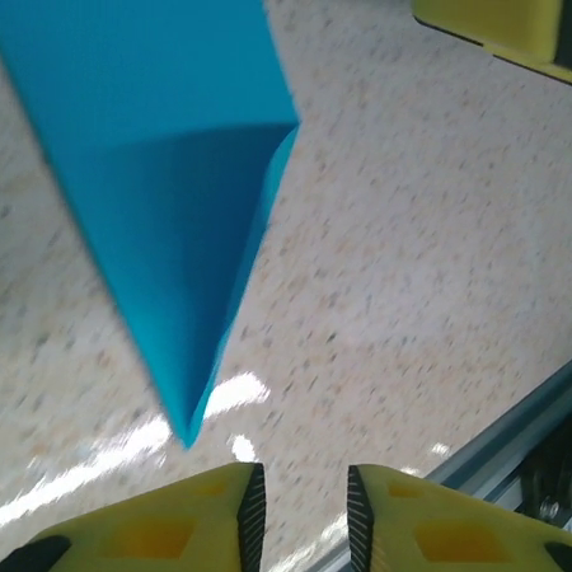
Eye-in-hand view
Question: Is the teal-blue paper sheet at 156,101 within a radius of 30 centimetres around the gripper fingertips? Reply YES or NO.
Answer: YES

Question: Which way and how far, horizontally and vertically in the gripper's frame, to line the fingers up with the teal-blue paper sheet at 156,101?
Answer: left: 5.0 centimetres and up: 5.9 centimetres

